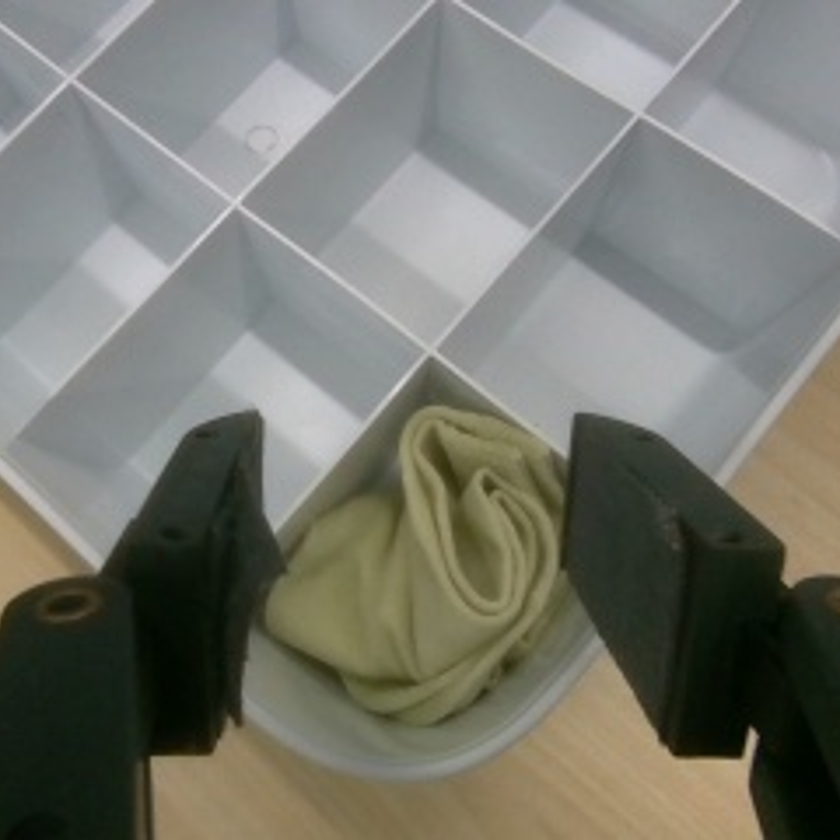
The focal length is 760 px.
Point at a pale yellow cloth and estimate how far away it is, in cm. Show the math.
Location: (421, 586)
Opposite edges: (341, 673), (549, 451)
Size in pixels = √((549 − 341)² + (673 − 451)²) = 304 px
Physical size ≈ 7.2 cm
Distance = focal length × physical size ÷ size in pixels = 760 × 7.2 ÷ 304 = 18.0 cm
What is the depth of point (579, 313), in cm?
22.8
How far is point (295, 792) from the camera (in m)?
0.20
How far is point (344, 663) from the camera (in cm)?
18.1
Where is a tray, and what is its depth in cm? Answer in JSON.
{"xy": [159, 215], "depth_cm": 25.0}
